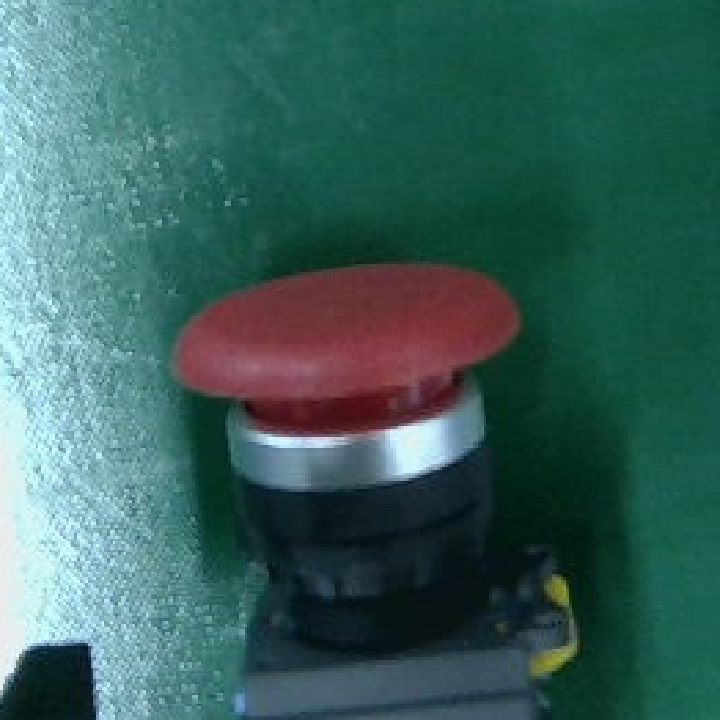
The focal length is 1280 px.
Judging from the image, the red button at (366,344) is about 4.0 centimeters long.
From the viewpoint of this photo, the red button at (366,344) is 14.3 centimeters away.
